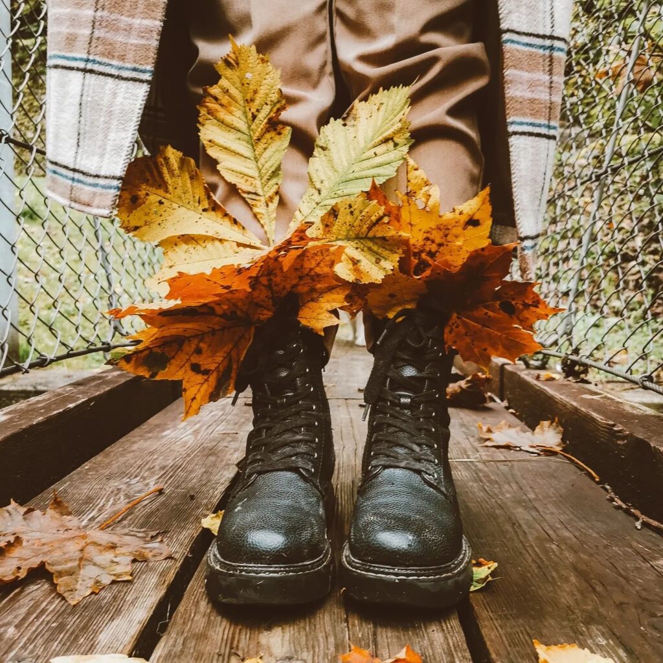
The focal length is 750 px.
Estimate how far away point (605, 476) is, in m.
0.82
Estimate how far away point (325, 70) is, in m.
0.74
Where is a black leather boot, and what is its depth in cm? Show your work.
Position in the image: (408, 476)
Opposite edges: (406, 602), (410, 311)
Span in pixels = sqrt((410 - 406)^2 + (602 - 311)^2) = 291 px
Real span: about 25.1 cm
Depth = focal length * real span / span in pixels = 750 * 25.1 / 291 = 64.7 cm
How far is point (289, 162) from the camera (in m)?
0.72
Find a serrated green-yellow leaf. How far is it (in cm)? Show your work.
Position in the image: (248, 129)
Opposite edges: (234, 42), (270, 243)
Span in pixels = sqrt((270 - 234)^2 + (243 - 42)^2) = 204 px
Real span: about 18.4 cm
Depth = focal length * real span / span in pixels = 750 * 18.4 / 204 = 67.6 cm
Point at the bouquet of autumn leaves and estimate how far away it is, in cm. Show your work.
Position in the image: (315, 244)
Opposite edges: (123, 224), (534, 283)
Span in pixels = sqrt((534 - 123)^2 + (283 - 224)^2) = 415 px
Real span: about 37.0 cm
Depth = focal length * real span / span in pixels = 750 * 37.0 / 415 = 66.9 cm
